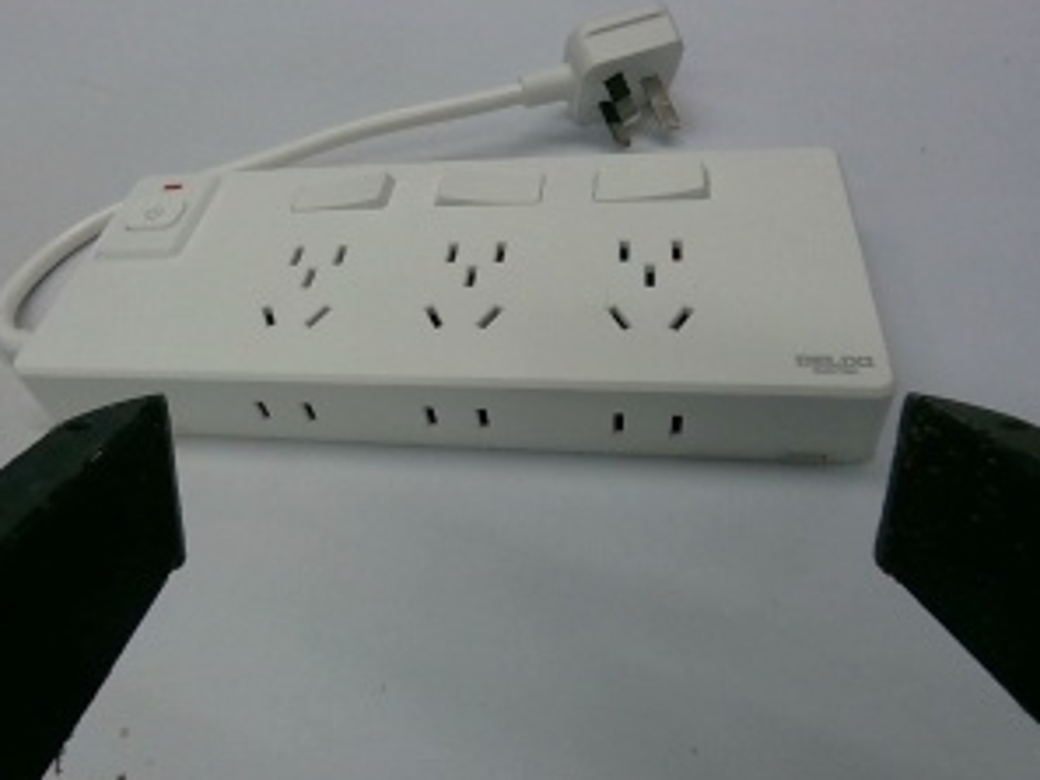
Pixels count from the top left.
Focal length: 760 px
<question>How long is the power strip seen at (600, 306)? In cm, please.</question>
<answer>Around 21.0 centimetres long.</answer>
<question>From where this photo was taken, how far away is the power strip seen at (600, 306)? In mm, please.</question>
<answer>Maybe 180 millimetres.</answer>
